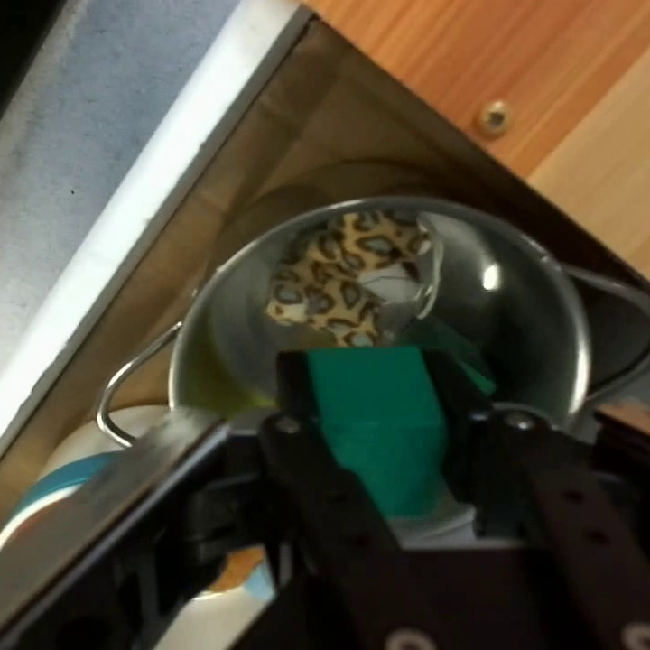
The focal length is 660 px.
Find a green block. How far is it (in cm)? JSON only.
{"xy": [382, 424], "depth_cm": 13.3}
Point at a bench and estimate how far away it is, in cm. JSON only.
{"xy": [644, 135], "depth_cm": 14.1}
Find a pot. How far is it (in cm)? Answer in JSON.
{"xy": [517, 282], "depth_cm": 22.2}
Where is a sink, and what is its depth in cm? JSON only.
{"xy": [117, 244], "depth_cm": 19.0}
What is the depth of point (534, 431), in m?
0.119
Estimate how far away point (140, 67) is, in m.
0.703
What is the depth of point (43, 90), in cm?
72.1
